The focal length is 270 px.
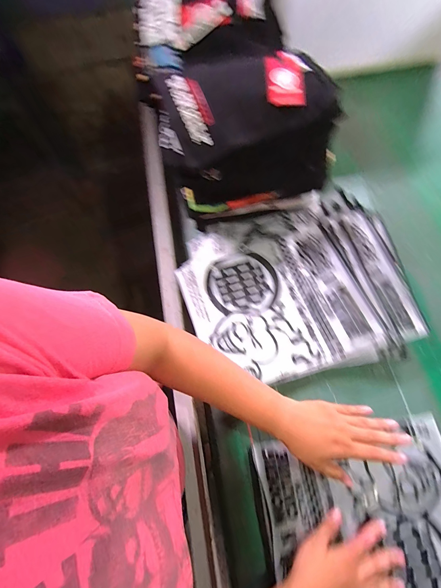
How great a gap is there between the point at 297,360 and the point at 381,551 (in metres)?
0.290

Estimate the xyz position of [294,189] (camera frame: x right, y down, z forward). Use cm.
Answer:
(15.5, -21.9, 57.2)

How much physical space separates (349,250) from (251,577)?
566 mm

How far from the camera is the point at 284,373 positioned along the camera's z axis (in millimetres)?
475

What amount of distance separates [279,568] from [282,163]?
65.2 centimetres

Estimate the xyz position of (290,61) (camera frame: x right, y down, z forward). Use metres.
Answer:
(0.119, -0.393, 0.462)

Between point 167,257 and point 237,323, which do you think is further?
point 167,257

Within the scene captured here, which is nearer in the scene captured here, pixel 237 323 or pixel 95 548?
pixel 95 548

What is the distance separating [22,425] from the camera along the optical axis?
15.9 centimetres

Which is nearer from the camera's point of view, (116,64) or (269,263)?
(269,263)

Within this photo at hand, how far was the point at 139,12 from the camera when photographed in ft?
1.855

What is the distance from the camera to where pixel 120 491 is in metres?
0.219

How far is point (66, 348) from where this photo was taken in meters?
0.218

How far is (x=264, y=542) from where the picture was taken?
16.60 inches

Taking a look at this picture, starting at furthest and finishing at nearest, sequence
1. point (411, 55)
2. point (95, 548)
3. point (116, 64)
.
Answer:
point (116, 64) > point (411, 55) > point (95, 548)

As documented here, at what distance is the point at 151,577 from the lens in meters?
0.217

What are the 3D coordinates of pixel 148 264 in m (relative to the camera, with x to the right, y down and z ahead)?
(-0.539, -0.217, 2.031)

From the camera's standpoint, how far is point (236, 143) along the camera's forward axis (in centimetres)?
44.8

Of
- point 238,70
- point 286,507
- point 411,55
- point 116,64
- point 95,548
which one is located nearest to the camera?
point 95,548

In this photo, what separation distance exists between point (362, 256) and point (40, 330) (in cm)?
52.5

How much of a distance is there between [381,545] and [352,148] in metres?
1.158

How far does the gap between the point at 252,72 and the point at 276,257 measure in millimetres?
325

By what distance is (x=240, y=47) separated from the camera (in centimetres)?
53.9
